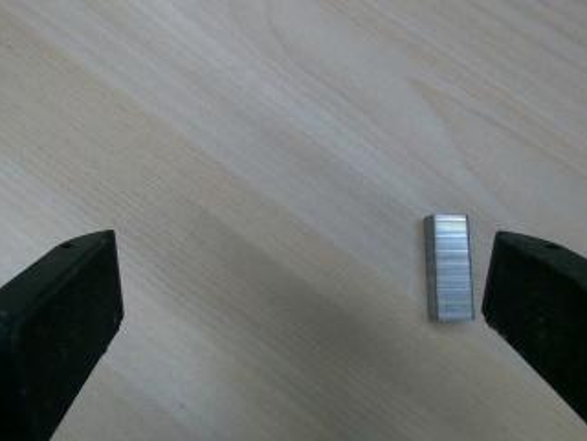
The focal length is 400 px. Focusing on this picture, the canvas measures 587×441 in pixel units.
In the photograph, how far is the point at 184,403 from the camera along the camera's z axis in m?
0.133

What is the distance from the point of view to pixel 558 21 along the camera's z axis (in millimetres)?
163

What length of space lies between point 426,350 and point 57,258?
0.120 meters

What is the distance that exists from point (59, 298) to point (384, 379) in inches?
4.36

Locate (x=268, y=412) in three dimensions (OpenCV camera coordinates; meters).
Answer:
(-0.009, 0.065, 0.135)

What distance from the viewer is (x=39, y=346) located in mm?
58

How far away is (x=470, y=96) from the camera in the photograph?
15.6 cm

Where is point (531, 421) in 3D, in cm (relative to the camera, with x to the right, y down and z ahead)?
(8.0, 6.8, 14.0)

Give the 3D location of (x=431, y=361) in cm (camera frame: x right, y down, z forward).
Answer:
(4.7, 4.8, 14.0)

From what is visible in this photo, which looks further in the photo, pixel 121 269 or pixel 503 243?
pixel 121 269

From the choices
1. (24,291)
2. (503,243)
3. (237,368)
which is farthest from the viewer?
(237,368)

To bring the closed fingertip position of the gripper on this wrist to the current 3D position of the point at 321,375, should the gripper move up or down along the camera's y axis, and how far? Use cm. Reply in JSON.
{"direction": "down", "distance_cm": 4.7}

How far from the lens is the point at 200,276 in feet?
0.458

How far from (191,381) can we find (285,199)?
0.234 feet

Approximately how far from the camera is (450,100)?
155 mm

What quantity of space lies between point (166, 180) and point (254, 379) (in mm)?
77

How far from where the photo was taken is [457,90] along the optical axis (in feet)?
0.511

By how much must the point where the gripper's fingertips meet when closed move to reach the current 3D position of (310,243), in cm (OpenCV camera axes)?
(0.5, 0.2, 3.1)

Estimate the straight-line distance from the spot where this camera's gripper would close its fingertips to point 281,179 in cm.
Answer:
4.0

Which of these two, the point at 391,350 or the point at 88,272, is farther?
the point at 391,350

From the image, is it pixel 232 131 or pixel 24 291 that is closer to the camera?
pixel 24 291

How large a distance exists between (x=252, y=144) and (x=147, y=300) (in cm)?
6.8

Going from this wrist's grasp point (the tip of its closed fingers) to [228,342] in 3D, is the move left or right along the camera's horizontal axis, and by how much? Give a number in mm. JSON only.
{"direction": "left", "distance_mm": 24}

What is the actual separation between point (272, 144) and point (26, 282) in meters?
0.100

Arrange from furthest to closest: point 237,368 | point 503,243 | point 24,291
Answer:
point 237,368 → point 503,243 → point 24,291

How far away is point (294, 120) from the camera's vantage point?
5.91 inches

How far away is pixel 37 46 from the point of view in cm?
14.8
